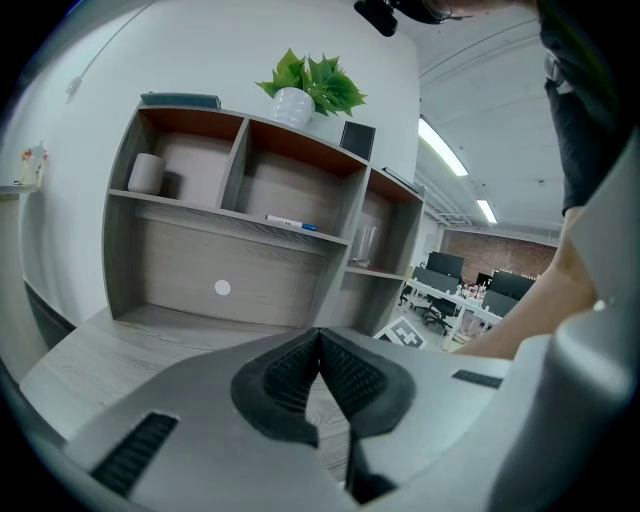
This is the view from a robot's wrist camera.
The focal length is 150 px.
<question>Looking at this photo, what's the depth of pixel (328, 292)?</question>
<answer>414 millimetres</answer>
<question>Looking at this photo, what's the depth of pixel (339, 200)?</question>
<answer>459 millimetres</answer>
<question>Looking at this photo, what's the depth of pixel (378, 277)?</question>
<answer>573 millimetres</answer>
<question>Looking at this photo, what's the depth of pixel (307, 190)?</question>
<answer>437 millimetres</answer>
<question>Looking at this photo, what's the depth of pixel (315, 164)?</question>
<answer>410 millimetres</answer>
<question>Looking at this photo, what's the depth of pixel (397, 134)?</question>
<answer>500 millimetres</answer>
